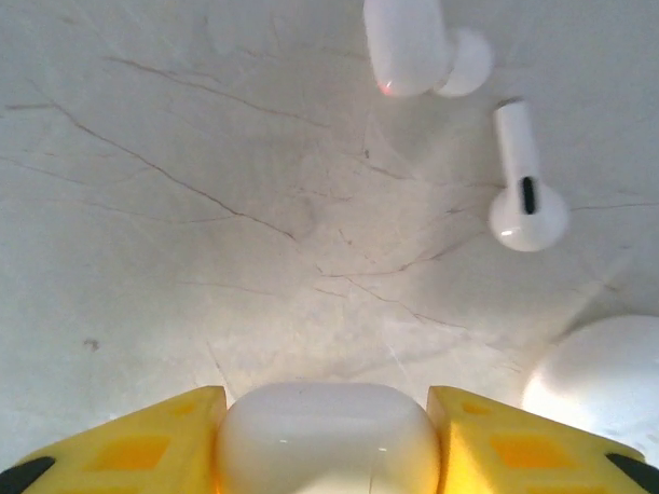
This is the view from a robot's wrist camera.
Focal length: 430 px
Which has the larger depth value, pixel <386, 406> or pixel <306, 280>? pixel <306, 280>
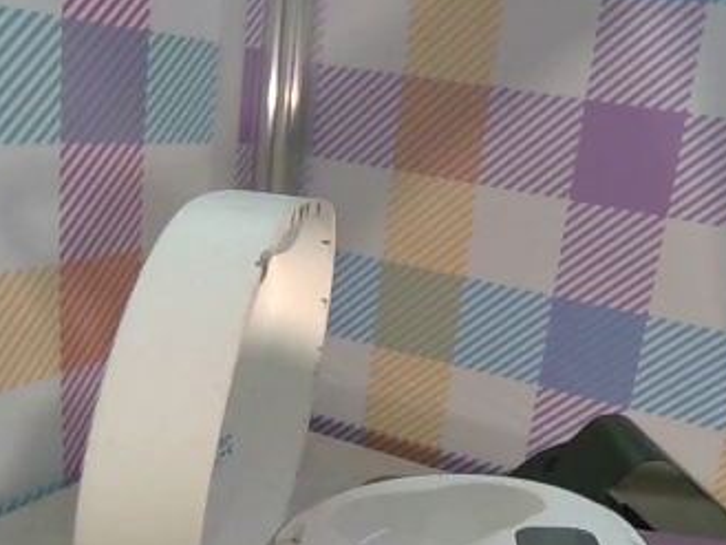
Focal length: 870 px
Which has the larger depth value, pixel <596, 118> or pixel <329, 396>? pixel <329, 396>
